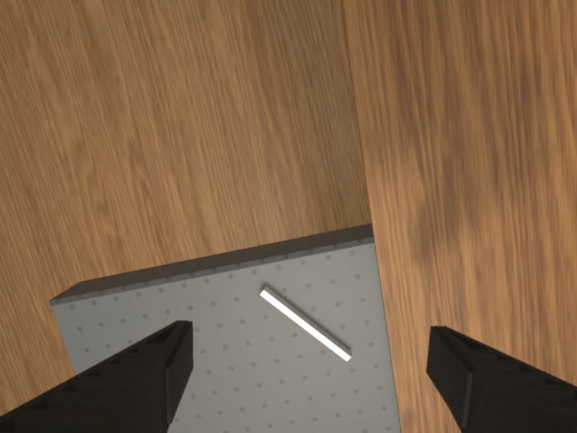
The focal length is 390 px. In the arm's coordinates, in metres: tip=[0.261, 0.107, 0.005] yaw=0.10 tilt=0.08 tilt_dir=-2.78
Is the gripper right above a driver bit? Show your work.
Driver bit: at (305, 323)
Where the gripper would land: (312, 289)
Error right in the image ≈ -0.001 m
Error up in the image ≈ -0.013 m
Image right, in the arm's axes = (cos(yaw), sin(yaw)) = (cos(0.10), sin(0.10)) = (0.995, 0.100)
Image up, in the arm's axes = (-sin(yaw), cos(yaw)) = (-0.100, 0.995)
Move = error right * image right + error up * image up = -0.001 * (0.995, 0.100) + (-0.013) * (-0.100, 0.995) = (0.000, -0.013) m
Goal = tip + move = (0.261, 0.107) + (0.000, -0.013) = (0.261, 0.094) m
Distance to move = sqrt(0.000^2 + (-0.013)^2) = 0.013 m
Lined up (within 0.02 m)? 0.013 < 0.02, so yes
